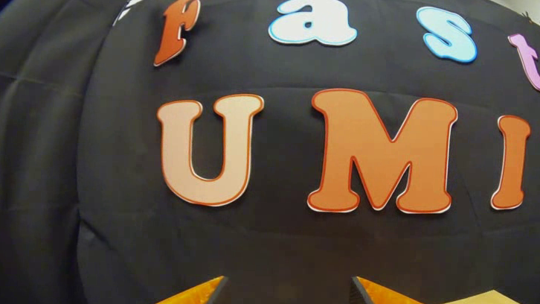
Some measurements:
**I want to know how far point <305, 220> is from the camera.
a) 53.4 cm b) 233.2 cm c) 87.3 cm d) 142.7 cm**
a

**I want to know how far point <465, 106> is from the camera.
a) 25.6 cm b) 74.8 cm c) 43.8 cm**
c

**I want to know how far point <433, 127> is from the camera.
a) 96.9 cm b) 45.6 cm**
b

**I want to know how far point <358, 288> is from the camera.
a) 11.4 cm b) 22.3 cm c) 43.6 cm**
a

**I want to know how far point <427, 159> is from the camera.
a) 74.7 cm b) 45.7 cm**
b

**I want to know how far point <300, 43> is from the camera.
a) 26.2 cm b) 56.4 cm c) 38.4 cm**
b

